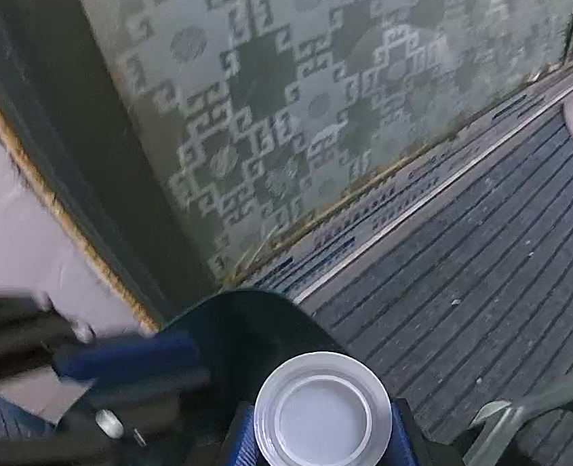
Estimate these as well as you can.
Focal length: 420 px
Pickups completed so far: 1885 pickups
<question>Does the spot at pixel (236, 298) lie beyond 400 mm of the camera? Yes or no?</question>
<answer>No</answer>
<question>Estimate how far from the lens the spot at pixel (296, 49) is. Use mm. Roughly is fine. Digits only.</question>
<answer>343</answer>
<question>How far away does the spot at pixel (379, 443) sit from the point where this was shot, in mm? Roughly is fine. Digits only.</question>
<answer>108</answer>
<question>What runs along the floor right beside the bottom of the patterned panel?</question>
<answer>A metal track or sill strip runs next to the bottom of the patterned panel.</answer>
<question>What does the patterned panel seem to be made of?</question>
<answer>It seems to be made of frosted glass with a geometric pattern.</answer>
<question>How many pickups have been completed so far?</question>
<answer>1885 pickups</answer>
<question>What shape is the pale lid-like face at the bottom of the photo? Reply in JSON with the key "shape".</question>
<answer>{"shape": "round"}</answer>
